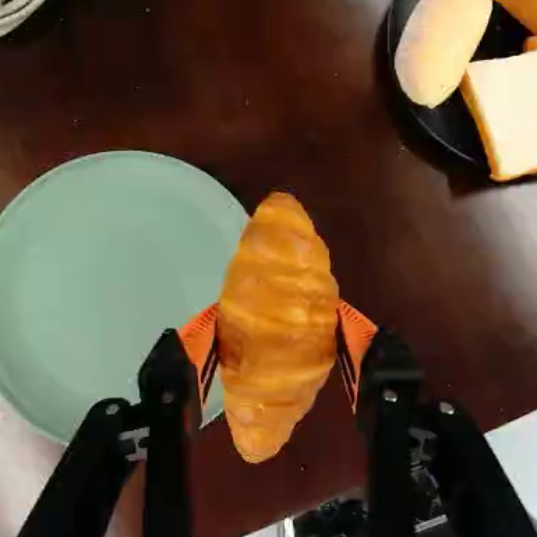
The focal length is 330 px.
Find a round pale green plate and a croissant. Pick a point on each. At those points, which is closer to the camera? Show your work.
Round pale green plate: at (115, 247), depth: about 29.8 cm
Croissant: at (276, 328), depth: about 15.2 cm
Comparison: 15.2 < 29.8
Closer to the camera: croissant
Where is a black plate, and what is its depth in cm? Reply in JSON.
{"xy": [449, 123], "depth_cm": 31.2}
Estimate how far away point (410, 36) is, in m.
0.276
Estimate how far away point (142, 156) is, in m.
0.295
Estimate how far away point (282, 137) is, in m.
0.317
